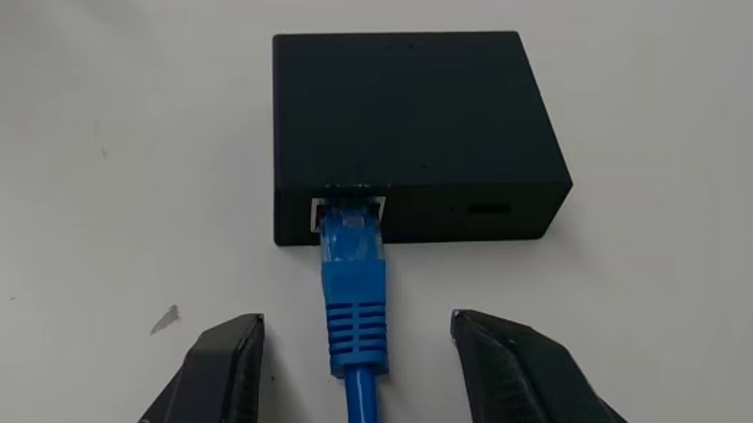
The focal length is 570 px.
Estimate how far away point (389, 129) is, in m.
0.110
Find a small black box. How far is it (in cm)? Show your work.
Pixel: (427, 124)
Opposite edges: (275, 140), (554, 136)
Size in pixels = sqrt((554 - 275)^2 + (140 - 136)^2) = 279 px
Actual size ≈ 5.4 cm
Depth = focal length * actual size / size in pixels = 570 * 5.4 / 279 = 11.0 cm
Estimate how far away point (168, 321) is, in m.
0.109
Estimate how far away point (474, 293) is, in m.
0.113
